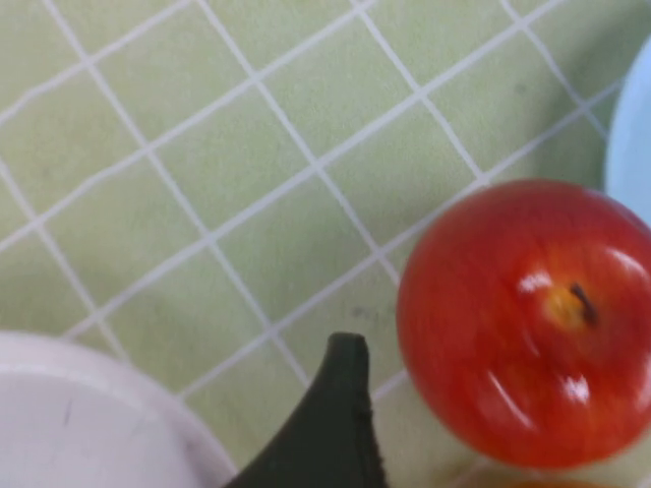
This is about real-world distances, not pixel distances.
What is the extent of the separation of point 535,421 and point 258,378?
0.10 meters

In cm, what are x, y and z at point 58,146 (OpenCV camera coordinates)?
(-9.9, -4.0, 23.3)

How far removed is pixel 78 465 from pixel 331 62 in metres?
0.17

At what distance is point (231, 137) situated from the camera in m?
0.23

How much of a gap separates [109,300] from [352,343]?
145 millimetres

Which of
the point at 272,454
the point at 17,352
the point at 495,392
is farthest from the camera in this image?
the point at 17,352

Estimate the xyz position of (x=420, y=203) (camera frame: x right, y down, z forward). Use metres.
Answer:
(0.037, -0.018, 0.229)

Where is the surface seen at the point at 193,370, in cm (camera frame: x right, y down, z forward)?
(-4.6, 4.3, 22.2)

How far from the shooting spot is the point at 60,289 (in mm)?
225

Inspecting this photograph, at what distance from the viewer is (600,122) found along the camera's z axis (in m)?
0.24

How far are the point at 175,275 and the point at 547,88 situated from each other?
159 millimetres

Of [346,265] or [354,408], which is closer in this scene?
[354,408]

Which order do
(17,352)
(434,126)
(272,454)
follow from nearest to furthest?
(272,454), (17,352), (434,126)

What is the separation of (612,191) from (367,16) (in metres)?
0.11

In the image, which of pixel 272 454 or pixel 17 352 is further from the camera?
pixel 17 352

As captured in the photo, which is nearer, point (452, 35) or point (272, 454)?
point (272, 454)

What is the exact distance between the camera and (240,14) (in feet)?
0.79

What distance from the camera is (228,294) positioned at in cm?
22.5

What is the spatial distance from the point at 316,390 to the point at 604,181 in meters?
0.17

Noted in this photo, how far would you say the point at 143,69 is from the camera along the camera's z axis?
237mm

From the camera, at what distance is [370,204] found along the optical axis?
229 mm

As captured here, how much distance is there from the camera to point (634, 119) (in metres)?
0.22

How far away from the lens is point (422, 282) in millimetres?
171
